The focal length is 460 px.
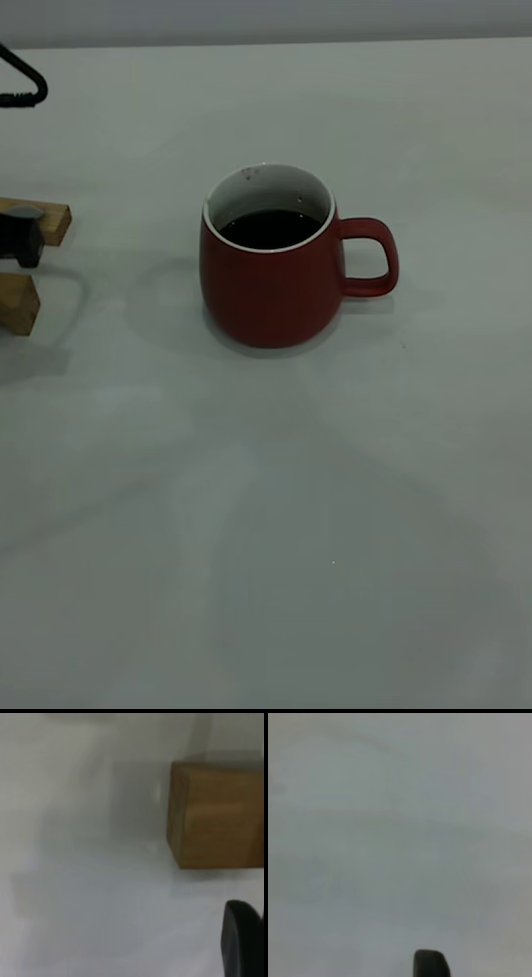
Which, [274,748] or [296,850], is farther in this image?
[274,748]

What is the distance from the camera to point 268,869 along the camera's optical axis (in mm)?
530

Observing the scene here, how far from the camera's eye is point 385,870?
21.33 inches

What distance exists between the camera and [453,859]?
0.556m

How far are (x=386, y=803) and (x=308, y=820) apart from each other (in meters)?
0.101

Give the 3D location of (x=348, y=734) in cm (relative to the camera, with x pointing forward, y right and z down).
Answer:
(64.8, -7.3, -15.6)

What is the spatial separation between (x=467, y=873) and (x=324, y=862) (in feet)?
0.551

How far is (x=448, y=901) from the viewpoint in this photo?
0.526 meters

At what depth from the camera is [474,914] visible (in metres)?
0.521

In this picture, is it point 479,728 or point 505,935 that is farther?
point 479,728

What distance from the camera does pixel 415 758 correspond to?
633mm

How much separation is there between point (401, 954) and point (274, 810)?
0.797ft

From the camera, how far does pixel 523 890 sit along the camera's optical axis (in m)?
0.542

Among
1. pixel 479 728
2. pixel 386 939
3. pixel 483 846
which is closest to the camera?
pixel 386 939

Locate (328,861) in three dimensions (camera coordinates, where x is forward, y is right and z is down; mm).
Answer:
(542, -85, 19)

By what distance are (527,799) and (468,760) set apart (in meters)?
0.094

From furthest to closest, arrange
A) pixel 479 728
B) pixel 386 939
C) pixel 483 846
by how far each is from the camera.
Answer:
pixel 479 728
pixel 483 846
pixel 386 939

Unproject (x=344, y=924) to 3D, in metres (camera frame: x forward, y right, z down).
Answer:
(0.502, -0.061, 0.088)

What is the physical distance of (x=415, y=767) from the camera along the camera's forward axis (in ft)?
2.054

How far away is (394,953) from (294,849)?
173 mm

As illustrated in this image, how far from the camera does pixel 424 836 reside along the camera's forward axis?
0.569 m

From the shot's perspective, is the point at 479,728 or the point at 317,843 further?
the point at 479,728

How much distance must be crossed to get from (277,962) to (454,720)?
419mm
